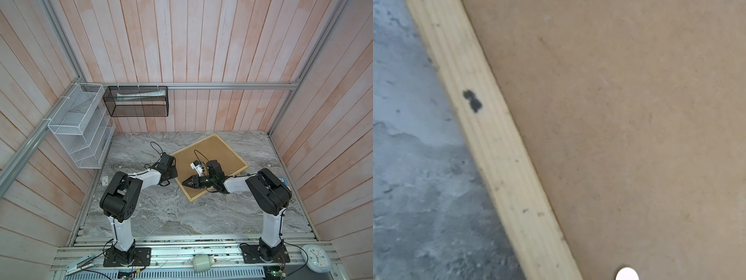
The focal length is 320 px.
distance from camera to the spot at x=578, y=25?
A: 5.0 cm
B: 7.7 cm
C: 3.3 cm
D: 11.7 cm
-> D
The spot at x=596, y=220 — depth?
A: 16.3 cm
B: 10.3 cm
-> B
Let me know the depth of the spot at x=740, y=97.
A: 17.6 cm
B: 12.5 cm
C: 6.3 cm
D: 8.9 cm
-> B
